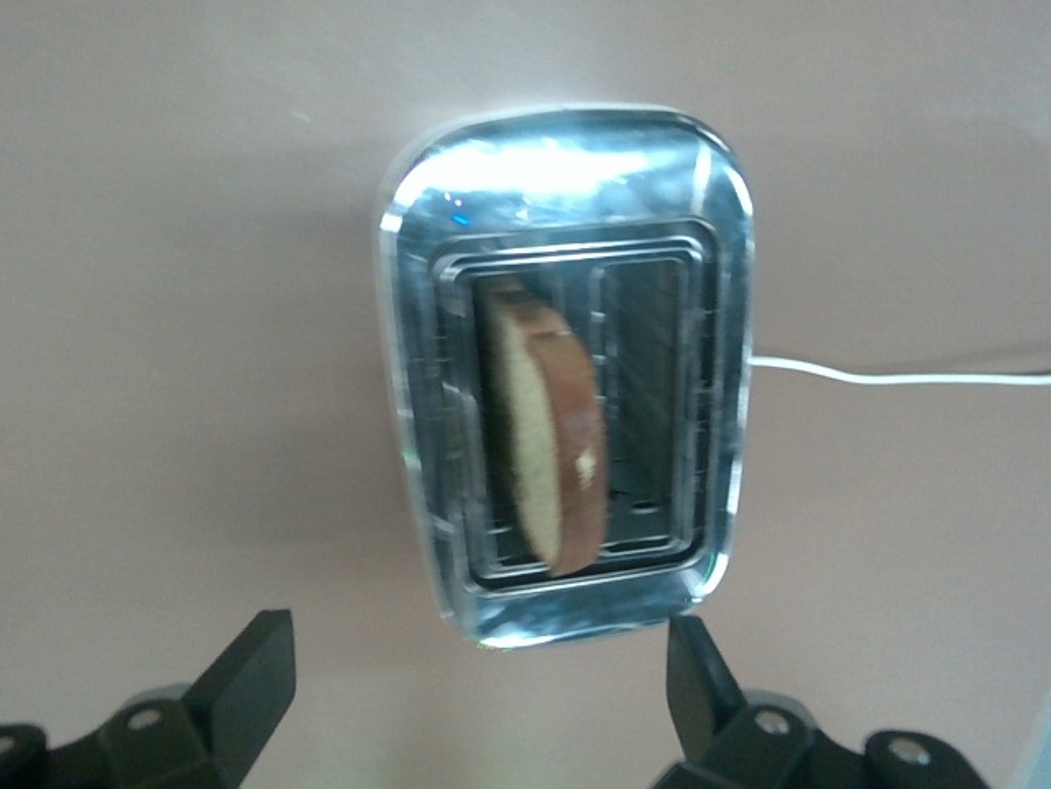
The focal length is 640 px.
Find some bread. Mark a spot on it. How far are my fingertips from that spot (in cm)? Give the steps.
Where the fingertips would meet: at (487, 628), depth ≈ 16.4 cm
Bread: at (542, 373), depth ≈ 22.8 cm
Ahead = object depth - fingertip depth = 22.8 - 16.4 = 6.4 cm
Right of the fingertips ≈ 1.5 cm
Down from the fingertips ≈ -6.8 cm
Straight-line distance = √(ahead² + right² + down²) = √(6.4² + 1.5² + (-6.8)²) = 9.5 cm
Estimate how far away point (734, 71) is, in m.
0.41
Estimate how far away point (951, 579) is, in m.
0.59
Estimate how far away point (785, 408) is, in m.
0.50
